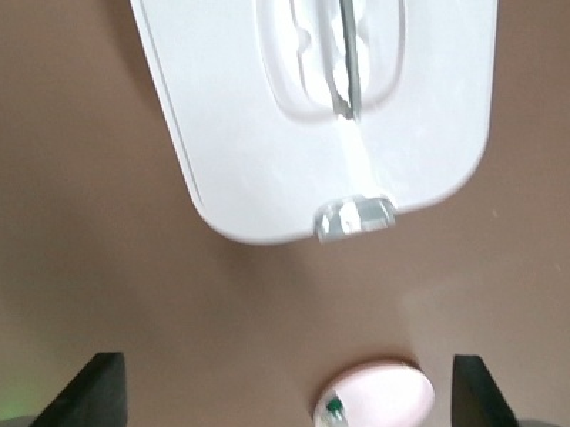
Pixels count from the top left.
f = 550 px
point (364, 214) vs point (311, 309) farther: point (311, 309)
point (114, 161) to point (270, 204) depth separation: 12.5 centimetres
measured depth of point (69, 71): 48.9 centimetres
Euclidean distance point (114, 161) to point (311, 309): 31.4 centimetres
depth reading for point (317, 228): 44.2 centimetres
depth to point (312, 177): 41.4 centimetres
